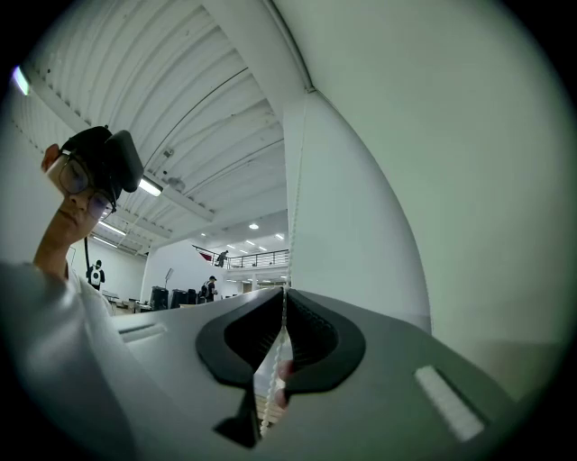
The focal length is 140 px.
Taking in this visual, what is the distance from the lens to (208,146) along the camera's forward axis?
1160 mm

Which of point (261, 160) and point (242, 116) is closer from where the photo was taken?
point (242, 116)

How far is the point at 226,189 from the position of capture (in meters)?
1.753

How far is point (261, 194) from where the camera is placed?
6.188 feet

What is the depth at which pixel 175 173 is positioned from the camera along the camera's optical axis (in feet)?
4.521

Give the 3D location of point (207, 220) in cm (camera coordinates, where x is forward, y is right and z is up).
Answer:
(214.9, -139.0, 9.1)

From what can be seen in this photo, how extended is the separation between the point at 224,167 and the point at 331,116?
1.389 m

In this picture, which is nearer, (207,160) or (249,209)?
(207,160)

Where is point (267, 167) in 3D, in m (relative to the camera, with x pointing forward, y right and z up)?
(1.483, -0.240, 0.663)

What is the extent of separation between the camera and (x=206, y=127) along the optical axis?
97.9cm

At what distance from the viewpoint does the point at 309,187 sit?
312 mm

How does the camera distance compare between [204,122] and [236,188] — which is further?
[236,188]

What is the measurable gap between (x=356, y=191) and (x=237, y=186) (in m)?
1.739

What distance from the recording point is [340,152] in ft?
1.034

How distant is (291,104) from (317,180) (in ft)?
2.070

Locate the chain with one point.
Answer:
(297, 200)

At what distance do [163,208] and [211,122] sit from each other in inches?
78.40

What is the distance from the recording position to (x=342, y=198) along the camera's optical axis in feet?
0.875
